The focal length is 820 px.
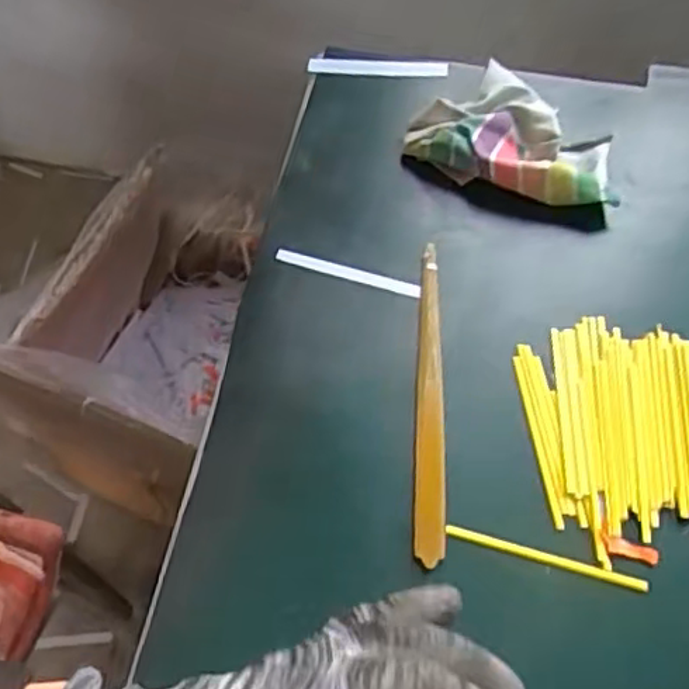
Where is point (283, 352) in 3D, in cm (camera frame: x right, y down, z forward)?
(-3.8, 0.5, 50.7)

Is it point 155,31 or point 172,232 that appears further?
point 155,31

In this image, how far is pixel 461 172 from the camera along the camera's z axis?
1.922ft

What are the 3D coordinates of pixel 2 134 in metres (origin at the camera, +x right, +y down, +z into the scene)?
(-0.657, -0.403, 1.559)

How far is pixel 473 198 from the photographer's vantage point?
59.3cm

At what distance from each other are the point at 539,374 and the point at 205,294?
29.68 inches

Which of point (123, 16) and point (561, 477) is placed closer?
point (561, 477)

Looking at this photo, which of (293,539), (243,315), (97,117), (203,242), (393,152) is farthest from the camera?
(97,117)

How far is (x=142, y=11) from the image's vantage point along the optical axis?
4.409 ft

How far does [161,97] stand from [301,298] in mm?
1067

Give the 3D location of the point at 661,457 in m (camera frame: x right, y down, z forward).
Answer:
(0.184, 0.066, 0.479)

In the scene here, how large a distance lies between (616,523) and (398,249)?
0.222 m

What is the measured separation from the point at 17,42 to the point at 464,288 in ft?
4.037

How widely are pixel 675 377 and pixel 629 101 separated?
0.263m

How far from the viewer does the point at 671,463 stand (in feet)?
1.562

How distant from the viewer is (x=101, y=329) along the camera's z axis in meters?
1.167

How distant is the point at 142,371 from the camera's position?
1.119 meters

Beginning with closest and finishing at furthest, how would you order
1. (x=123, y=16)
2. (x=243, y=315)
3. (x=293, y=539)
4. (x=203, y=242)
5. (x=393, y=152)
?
(x=293, y=539) → (x=243, y=315) → (x=393, y=152) → (x=203, y=242) → (x=123, y=16)

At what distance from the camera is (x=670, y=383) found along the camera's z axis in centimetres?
50.3

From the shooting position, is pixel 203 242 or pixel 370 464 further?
pixel 203 242

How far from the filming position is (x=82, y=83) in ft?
4.856

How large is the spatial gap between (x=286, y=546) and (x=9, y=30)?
130.5 cm

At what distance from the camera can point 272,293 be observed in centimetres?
54.0
